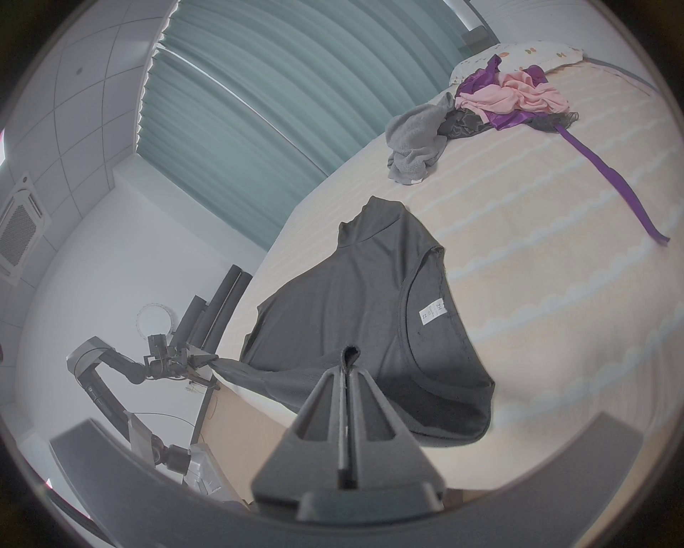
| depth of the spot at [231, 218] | 2.229 m |
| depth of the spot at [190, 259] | 1.942 m |
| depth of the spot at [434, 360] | 0.159 m |
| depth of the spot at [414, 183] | 0.370 m |
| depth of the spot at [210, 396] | 1.751 m |
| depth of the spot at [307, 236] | 0.703 m |
